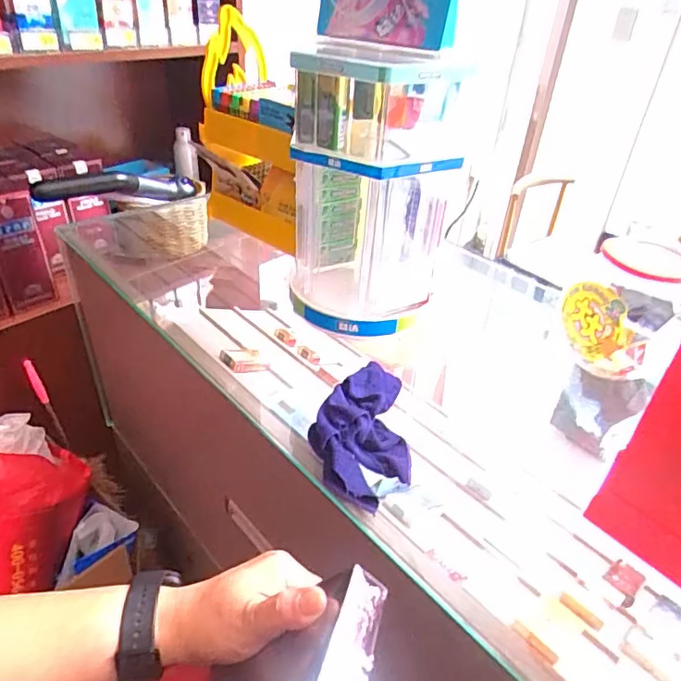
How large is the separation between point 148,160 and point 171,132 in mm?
93

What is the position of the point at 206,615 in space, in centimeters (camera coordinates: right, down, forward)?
(-8.0, 16.4, 31.5)

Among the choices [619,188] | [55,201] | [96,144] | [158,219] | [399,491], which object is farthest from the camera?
[619,188]

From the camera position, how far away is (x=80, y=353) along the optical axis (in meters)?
1.113

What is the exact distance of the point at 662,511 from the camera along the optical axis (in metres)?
0.448

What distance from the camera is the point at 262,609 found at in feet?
0.991

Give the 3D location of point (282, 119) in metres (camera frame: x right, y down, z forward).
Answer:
(-0.087, -0.331, 0.792)

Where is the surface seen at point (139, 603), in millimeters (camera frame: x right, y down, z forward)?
(-127, 166, 334)

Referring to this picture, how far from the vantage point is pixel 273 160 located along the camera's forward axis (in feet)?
2.855

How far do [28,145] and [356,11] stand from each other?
0.929 meters

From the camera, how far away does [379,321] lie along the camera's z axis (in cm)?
68.0

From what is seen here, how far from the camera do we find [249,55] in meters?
1.035

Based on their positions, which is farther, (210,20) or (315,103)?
(210,20)

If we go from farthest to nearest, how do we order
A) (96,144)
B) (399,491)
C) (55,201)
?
(96,144)
(55,201)
(399,491)

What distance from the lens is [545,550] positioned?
0.771 m

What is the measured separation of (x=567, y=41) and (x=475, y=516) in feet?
7.556

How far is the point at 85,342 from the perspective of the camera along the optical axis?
1.137 meters

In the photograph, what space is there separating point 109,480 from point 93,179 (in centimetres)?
65.6

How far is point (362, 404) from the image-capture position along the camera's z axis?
53.8 centimetres

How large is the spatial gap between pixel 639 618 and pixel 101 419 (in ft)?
3.480

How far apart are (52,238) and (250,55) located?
57.1cm

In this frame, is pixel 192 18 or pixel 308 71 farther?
pixel 192 18

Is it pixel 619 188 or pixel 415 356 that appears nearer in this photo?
pixel 415 356
